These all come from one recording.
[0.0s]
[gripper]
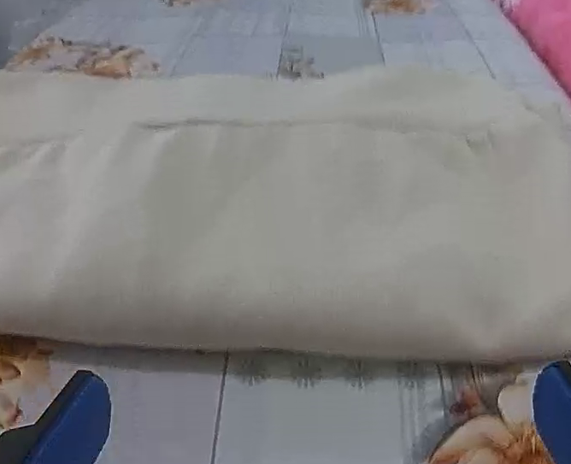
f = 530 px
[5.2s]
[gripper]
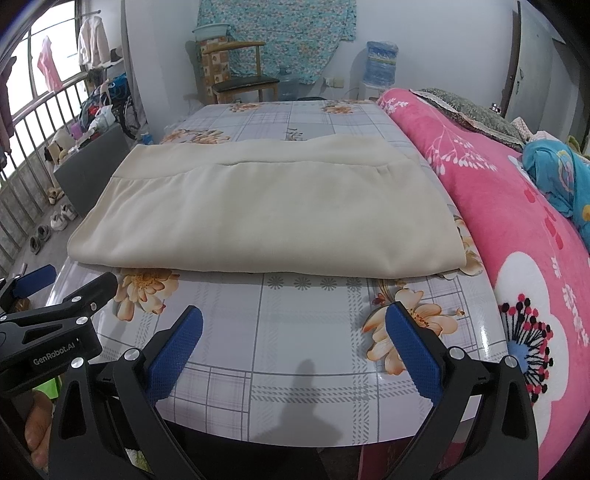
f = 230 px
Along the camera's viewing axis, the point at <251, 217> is 21.0 cm out.
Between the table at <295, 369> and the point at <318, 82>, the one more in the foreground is the table at <295, 369>.
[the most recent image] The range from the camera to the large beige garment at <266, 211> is 21.6 cm.
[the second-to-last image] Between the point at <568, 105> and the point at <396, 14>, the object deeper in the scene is the point at <396, 14>.
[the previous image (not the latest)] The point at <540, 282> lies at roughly 23.3 cm from the camera.
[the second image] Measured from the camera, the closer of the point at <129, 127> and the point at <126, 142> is the point at <126, 142>.
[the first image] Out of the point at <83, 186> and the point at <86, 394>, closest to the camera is the point at <86, 394>.
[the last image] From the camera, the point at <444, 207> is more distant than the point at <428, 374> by 16.5 cm.
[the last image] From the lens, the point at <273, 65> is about 150.4 cm away.
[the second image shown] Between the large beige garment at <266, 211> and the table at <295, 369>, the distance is 14.5 cm.
